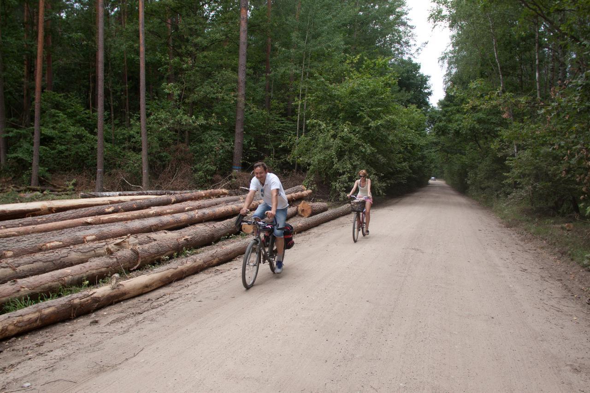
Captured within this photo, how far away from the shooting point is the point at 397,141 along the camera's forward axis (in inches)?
725

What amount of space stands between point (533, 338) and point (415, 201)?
63.7 ft

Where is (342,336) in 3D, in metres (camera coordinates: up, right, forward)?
(-1.56, 0.53, 3.94)

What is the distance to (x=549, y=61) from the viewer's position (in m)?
20.4

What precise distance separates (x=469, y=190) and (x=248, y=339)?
33.5m

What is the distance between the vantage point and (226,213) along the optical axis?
33.3 feet

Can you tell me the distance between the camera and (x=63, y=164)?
64.5 feet

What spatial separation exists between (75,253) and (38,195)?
1248cm

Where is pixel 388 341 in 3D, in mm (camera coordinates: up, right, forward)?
(-1585, 1019, 3844)

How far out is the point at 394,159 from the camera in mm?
19297

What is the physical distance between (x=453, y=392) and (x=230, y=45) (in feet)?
74.1

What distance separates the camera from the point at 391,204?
19797 millimetres

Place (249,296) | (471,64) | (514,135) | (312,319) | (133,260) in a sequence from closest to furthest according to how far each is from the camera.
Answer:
(312,319) < (249,296) < (133,260) < (514,135) < (471,64)

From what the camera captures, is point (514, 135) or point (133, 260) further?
point (514, 135)

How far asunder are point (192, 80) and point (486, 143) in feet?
66.4

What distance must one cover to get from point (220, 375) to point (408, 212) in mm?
13720

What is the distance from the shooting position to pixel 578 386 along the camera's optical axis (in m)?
3.16

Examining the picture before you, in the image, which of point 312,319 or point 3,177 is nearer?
point 312,319

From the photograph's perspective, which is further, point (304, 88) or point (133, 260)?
point (304, 88)

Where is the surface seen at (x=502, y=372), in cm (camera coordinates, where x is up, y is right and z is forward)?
(-167, 196, 334)

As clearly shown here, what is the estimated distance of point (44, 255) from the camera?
229 inches

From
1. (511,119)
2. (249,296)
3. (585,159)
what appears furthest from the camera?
(511,119)

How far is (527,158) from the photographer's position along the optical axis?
13.2 meters
